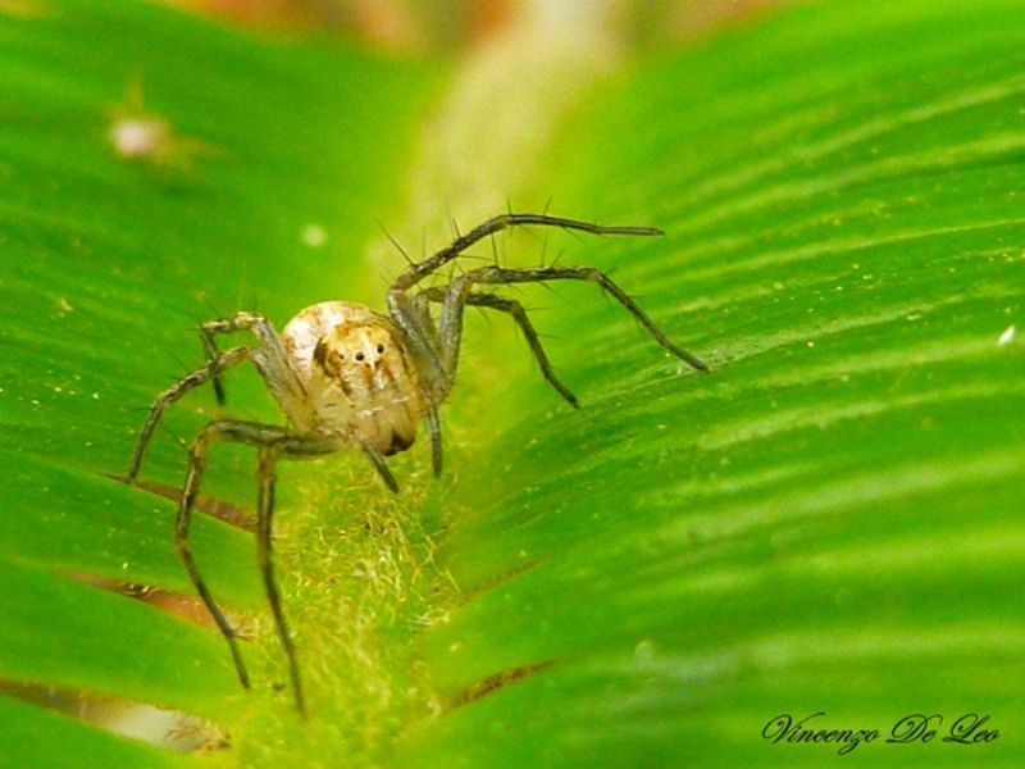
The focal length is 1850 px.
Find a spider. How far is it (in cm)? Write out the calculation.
Pixel: (363, 382)
Opposite edges: (178, 510), (655, 228)
Apparent size = √((655 - 178)² + (510 - 228)²) = 554 px
Physical size ≈ 1.7 cm
Depth = focal length · physical size / apparent size = 1850 · 1.7 / 554 = 5.7 cm
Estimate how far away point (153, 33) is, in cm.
7.4
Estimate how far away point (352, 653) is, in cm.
4.7
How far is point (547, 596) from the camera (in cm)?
4.5
